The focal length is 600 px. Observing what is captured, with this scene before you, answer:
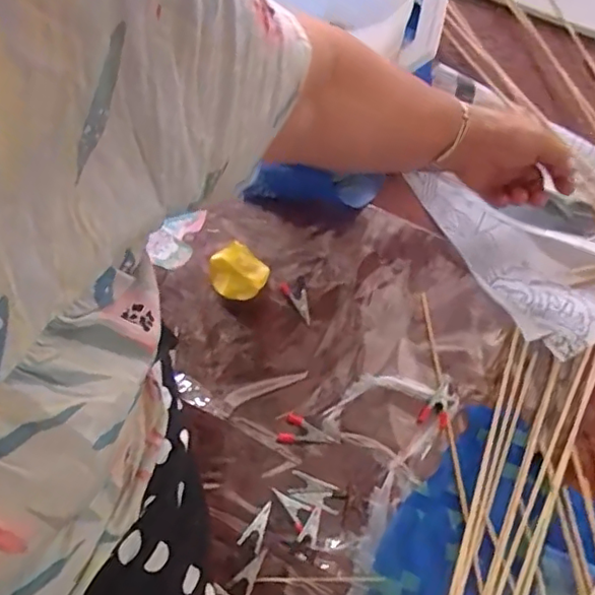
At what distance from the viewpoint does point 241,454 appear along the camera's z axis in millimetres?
525

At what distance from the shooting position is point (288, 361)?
563 mm

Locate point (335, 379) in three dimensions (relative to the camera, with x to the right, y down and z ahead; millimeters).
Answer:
(35, 76, 555)

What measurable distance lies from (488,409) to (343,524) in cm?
16.7

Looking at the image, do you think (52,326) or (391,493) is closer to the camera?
(52,326)

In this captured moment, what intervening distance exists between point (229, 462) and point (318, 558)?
0.356ft

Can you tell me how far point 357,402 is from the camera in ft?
1.792

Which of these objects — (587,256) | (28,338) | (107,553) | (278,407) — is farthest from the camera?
(587,256)

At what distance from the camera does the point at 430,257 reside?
609 mm

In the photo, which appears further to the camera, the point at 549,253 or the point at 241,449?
the point at 549,253

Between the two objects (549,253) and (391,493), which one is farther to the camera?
(549,253)

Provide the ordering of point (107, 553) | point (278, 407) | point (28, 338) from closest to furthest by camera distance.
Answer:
1. point (28, 338)
2. point (107, 553)
3. point (278, 407)

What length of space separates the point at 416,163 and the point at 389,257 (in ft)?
0.396

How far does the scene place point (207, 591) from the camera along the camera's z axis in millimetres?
398

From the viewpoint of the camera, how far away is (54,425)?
0.215 m

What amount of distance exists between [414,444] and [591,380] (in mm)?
173

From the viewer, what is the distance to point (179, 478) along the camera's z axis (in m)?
0.404

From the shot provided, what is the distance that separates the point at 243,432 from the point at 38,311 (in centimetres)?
34.1

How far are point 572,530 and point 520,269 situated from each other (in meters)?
0.244

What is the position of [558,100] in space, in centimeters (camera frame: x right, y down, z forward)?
(31.3, -23.6, 71.9)

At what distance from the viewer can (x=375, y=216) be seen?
24.63 inches

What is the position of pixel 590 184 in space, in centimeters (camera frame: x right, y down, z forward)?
(30.6, -11.8, 62.8)

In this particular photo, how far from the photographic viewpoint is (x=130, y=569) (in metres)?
0.358
